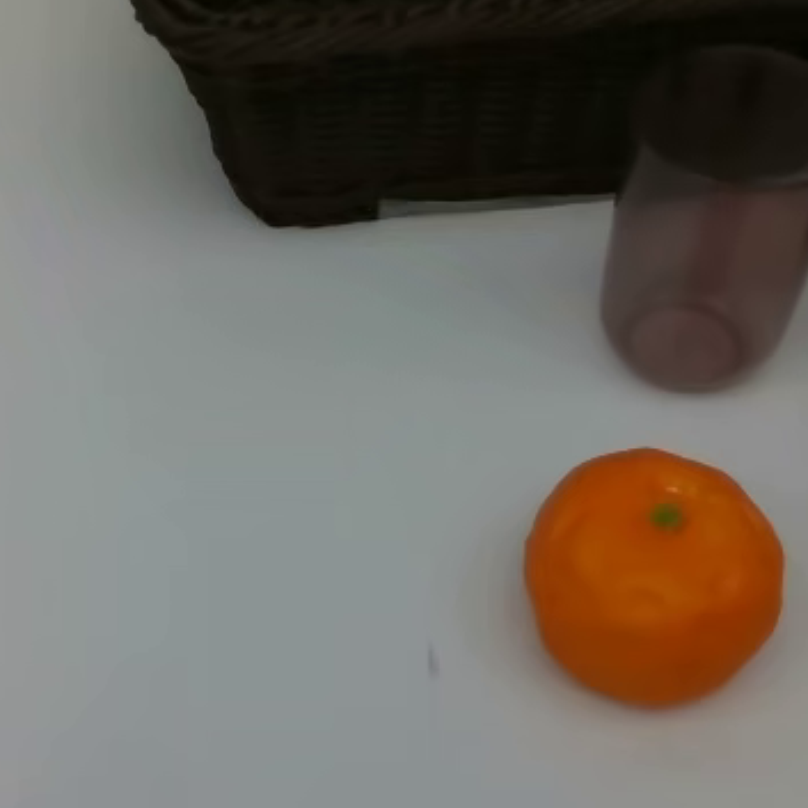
The orange at column 655, row 575 is roughly 7.4 cm across.
